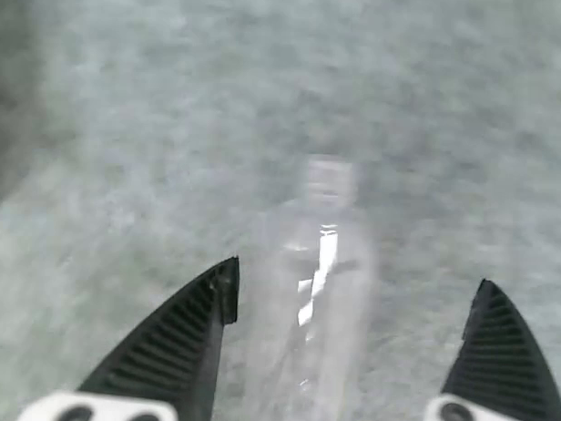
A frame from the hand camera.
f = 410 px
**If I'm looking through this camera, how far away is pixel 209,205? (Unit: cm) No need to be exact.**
16 cm

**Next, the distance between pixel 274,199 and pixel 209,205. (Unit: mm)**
25 mm

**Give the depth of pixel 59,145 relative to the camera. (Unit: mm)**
150 mm

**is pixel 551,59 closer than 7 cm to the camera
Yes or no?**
No

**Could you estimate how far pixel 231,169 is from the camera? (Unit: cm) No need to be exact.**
16 cm

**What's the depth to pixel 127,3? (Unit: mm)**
140 mm

